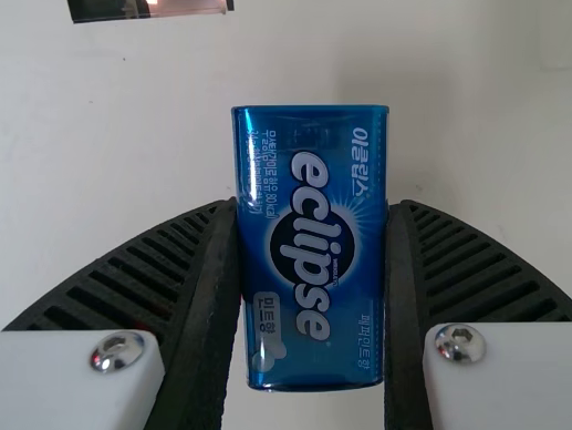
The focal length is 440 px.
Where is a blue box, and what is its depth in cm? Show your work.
Pixel: (309, 162)
Edge pixels: (310, 105), (310, 389)
Span in the image = 389 - 105 = 284 px
Physical span ≈ 7.2 cm
Depth = focal length * physical span / span in the image = 440 * 7.2 / 284 = 11.2 cm
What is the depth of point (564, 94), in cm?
18.5
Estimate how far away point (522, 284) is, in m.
0.082
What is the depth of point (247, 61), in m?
0.168
